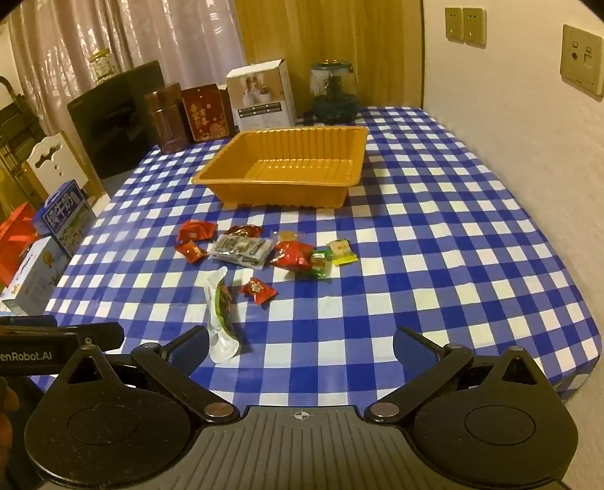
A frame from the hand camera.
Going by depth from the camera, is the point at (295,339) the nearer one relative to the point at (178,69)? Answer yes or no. Yes.
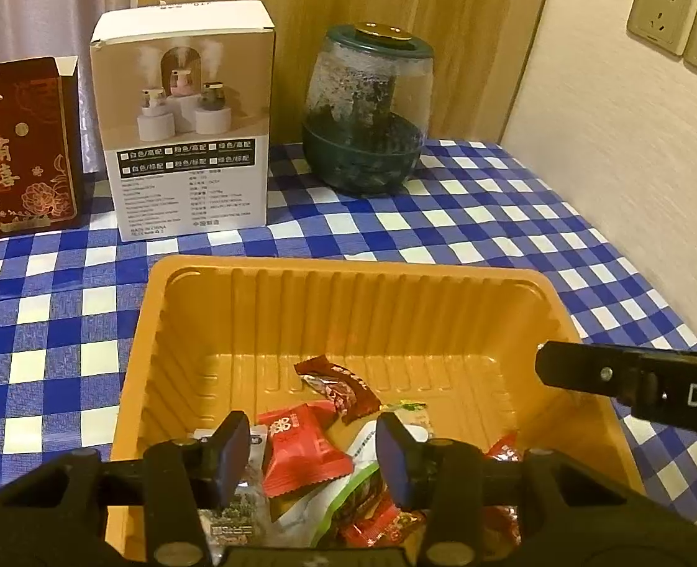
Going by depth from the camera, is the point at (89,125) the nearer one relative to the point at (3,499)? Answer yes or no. No.
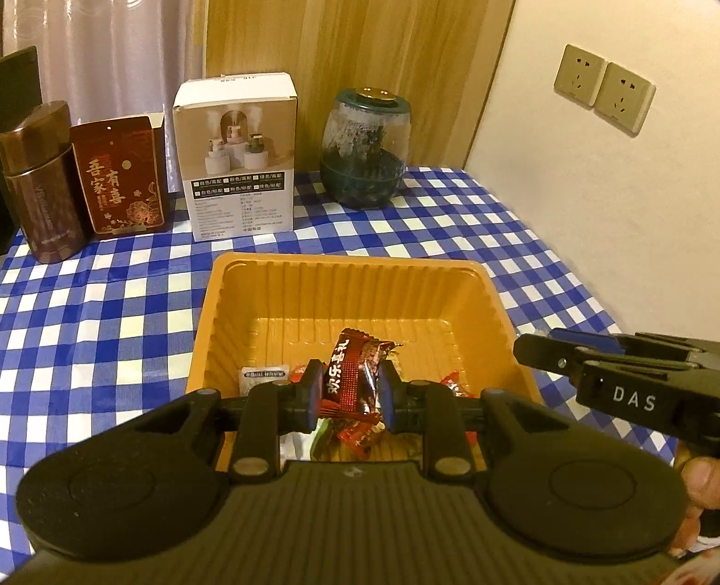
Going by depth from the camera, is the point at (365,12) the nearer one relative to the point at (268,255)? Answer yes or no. No.
